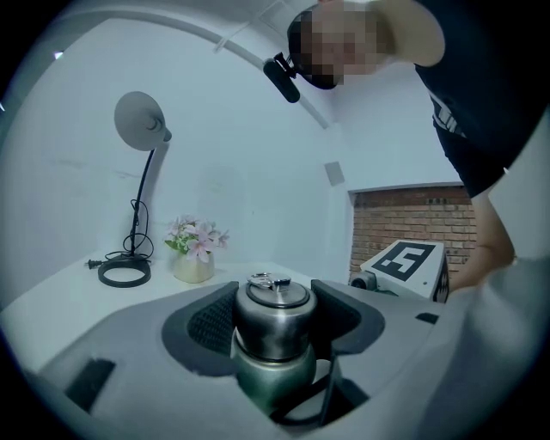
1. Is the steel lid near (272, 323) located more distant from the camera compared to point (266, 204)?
no
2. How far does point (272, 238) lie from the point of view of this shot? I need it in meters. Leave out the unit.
0.754
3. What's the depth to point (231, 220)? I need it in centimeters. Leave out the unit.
58.7
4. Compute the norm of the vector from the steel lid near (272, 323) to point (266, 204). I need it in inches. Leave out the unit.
26.8
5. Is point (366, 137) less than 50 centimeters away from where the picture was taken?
no
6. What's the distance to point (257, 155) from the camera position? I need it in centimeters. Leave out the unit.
67.8
